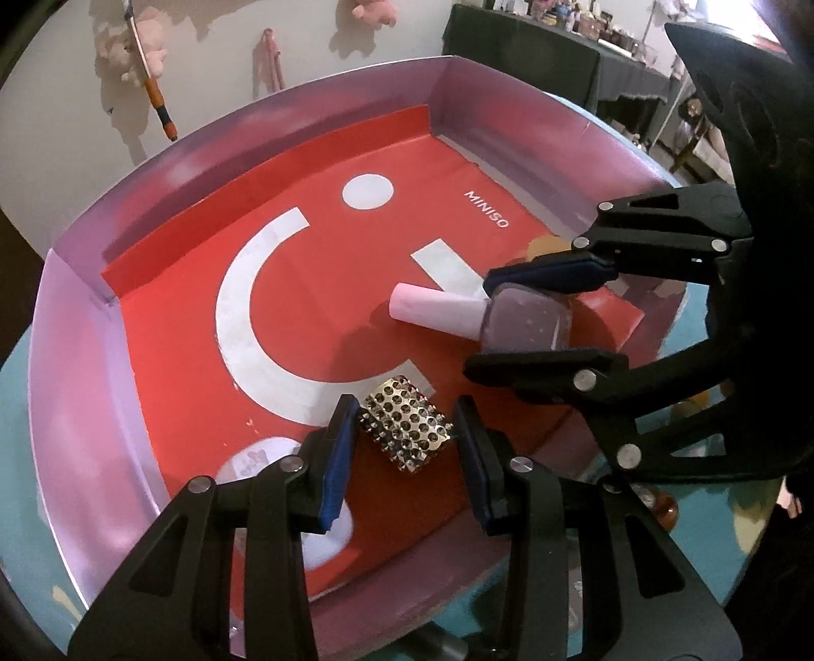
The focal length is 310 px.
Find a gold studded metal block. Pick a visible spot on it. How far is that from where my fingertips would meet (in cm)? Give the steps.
Where the fingertips would meet: at (403, 406), depth ≈ 13.1 cm
Gold studded metal block: at (400, 418), depth ≈ 10.3 cm
Ahead = object depth - fingertip depth = 10.3 - 13.1 = -2.8 cm
Right of the fingertips ≈ -0.1 cm
Down from the fingertips ≈ -0.3 cm
Straight-line distance = √(ahead² + right² + down²) = √((-2.8)² + (-0.1)² + (-0.3)²) = 2.8 cm
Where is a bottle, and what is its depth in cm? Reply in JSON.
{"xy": [521, 320], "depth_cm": 11.9}
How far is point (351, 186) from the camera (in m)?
0.186
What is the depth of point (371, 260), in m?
0.163
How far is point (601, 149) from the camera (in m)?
0.141
